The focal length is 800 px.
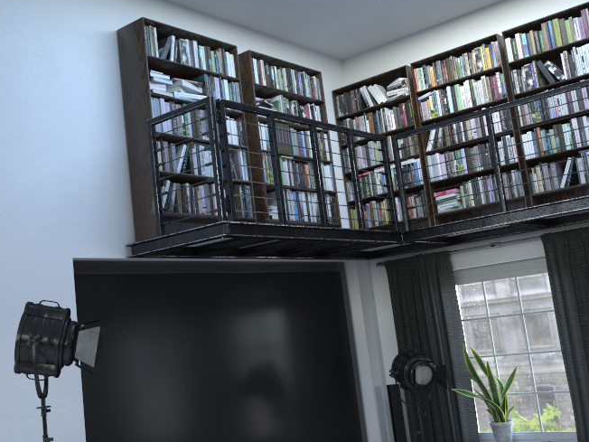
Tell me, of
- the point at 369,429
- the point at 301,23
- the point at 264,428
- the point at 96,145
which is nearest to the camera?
the point at 96,145

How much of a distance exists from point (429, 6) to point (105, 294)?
3.92m

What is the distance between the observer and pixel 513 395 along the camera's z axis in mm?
7306

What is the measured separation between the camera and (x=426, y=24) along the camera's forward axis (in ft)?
25.2

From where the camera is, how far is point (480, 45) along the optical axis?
729 centimetres

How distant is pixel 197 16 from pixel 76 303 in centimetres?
272

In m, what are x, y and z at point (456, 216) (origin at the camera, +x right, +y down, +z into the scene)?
(1.49, -0.04, 7.53)

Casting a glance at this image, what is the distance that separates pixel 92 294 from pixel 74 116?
4.05 feet

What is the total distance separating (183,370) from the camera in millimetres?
5977

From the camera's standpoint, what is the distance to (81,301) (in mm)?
5342

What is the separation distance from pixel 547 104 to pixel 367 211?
194 centimetres

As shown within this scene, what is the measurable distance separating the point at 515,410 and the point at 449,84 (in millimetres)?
2971

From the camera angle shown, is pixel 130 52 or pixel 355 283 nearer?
pixel 130 52

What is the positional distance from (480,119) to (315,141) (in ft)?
6.14

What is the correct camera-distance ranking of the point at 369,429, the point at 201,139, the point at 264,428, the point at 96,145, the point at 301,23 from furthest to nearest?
the point at 369,429 → the point at 301,23 → the point at 264,428 → the point at 201,139 → the point at 96,145

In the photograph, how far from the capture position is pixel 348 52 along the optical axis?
26.8ft

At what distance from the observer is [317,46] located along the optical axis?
7.87m

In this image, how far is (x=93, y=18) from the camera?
5.72 m

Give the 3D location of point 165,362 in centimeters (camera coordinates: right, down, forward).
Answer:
(-95, 103, 585)

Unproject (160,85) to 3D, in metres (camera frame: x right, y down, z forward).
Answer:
(-0.97, -0.98, 5.73)

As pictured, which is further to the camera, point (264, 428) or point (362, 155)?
point (362, 155)

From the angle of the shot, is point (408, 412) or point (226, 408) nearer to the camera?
point (226, 408)

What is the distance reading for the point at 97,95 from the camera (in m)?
5.62
